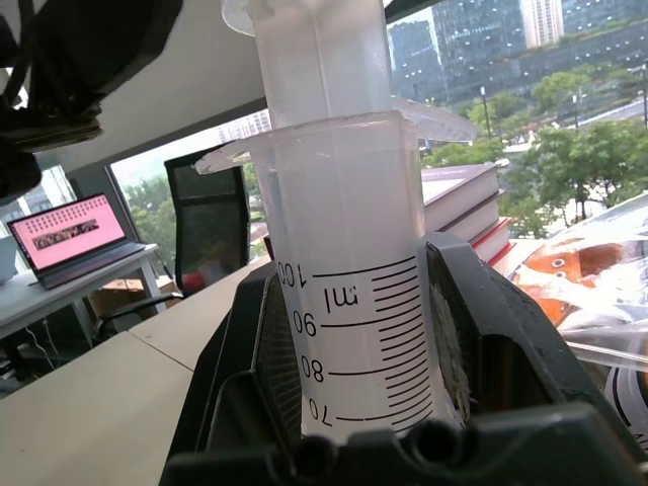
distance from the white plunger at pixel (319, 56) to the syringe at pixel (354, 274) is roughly 1.7 inches
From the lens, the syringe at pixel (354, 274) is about 3.2 inches away.
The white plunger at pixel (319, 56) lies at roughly 3.0 inches from the camera.
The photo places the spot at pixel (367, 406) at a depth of 3.4 inches.
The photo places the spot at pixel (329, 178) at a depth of 3.1 inches.
